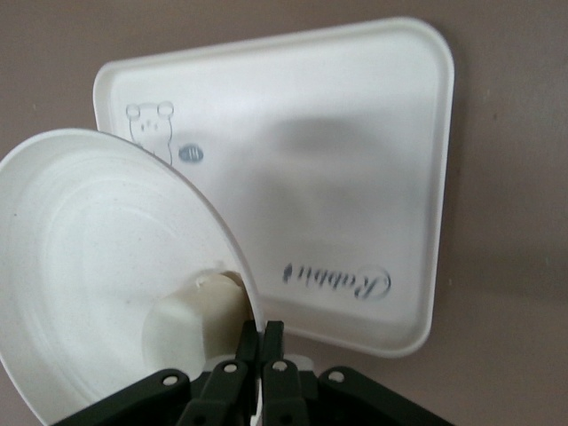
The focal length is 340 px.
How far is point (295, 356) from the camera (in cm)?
16.0
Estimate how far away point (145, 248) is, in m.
0.18
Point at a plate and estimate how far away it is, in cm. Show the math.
Location: (311, 133)
Opposite edges: (266, 38), (312, 337)
Apparent size = sqrt((312 - 266)^2 + (337 - 38)^2) = 303 px
Real size ≈ 23.5 cm
Distance = focal length * real size / apparent size = 340 * 23.5 / 303 = 26.4 cm
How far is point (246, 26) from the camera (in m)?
0.25
